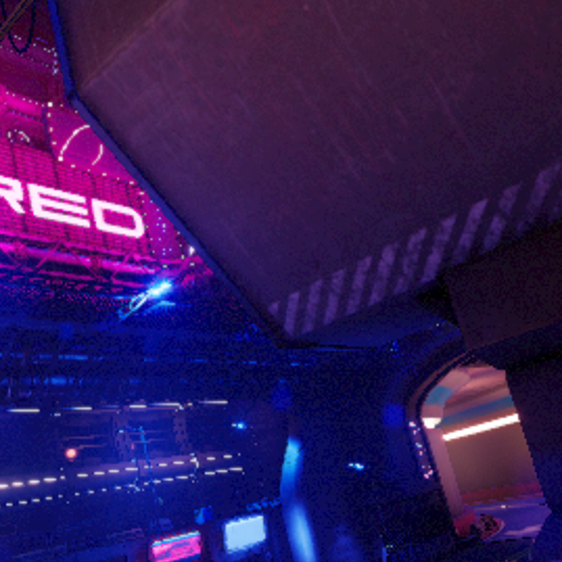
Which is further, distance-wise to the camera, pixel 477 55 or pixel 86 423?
pixel 86 423

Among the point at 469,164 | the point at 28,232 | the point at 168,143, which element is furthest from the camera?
the point at 28,232

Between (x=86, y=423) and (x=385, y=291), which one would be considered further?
(x=86, y=423)

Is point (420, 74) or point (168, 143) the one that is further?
point (168, 143)

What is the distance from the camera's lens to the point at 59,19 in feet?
31.6

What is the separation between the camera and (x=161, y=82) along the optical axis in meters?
8.93

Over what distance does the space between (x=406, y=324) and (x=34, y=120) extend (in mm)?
36471

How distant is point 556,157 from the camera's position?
8.35 meters

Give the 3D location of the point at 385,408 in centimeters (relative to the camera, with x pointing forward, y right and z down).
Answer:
(4150, 626, 805)

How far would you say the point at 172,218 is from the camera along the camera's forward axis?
395 inches

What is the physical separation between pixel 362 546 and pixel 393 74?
120 feet

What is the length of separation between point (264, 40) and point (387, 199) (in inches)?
98.5

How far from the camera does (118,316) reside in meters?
24.2

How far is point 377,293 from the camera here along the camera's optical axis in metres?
10.0

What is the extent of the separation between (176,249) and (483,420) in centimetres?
4603

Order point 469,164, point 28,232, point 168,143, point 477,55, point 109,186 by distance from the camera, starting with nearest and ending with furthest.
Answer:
point 477,55 → point 469,164 → point 168,143 → point 28,232 → point 109,186

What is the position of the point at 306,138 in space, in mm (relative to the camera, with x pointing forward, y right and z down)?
(8916, 263, -1746)

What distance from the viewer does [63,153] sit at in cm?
4136

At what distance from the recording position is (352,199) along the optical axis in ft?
30.3

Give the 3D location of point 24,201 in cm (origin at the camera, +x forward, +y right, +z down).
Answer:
(3730, -1465, -436)

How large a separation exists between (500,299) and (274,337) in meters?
3.52

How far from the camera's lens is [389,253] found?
378 inches

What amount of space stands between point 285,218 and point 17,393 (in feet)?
53.1
